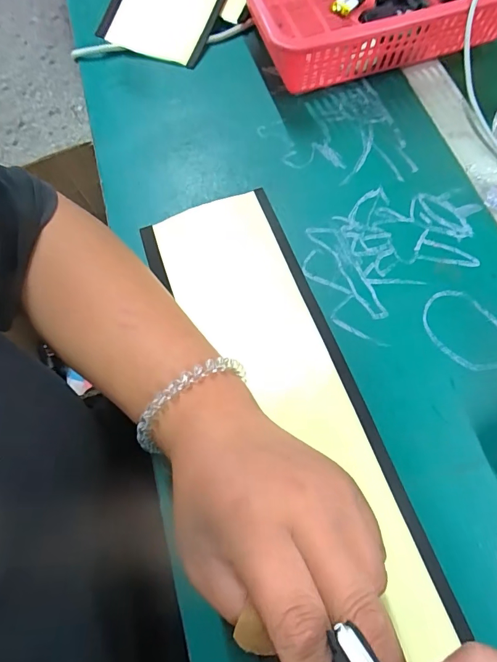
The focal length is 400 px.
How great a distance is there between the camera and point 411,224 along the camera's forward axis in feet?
1.039

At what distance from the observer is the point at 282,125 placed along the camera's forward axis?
369mm

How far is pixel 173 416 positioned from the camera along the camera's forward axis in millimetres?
212

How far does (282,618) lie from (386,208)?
29.6 cm

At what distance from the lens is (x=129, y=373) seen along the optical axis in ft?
0.737

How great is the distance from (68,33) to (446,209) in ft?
6.087

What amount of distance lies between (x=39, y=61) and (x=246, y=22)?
61.77 inches

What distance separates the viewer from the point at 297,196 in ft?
1.106

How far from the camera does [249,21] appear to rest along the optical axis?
414 millimetres

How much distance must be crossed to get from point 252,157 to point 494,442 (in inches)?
11.69

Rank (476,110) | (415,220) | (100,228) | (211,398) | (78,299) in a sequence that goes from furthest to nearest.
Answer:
(476,110) > (415,220) > (100,228) > (78,299) > (211,398)

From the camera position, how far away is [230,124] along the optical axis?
14.70 inches

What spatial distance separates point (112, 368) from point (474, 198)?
30.6 centimetres

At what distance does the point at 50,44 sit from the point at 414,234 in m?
1.892

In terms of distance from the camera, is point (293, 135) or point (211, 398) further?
point (293, 135)

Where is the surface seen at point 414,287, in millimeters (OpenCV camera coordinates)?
(126, -33, 296)

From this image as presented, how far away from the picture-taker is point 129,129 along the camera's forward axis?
1.287 ft

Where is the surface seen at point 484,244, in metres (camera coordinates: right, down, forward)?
(0.186, -0.068, 0.305)

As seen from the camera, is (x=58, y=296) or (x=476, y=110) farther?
(x=476, y=110)

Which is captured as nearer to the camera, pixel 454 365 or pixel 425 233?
pixel 454 365

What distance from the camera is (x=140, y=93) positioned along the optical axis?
401 mm

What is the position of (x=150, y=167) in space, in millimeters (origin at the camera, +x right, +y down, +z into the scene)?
(-88, -149, 373)

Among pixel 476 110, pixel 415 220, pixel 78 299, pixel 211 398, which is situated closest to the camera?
pixel 211 398
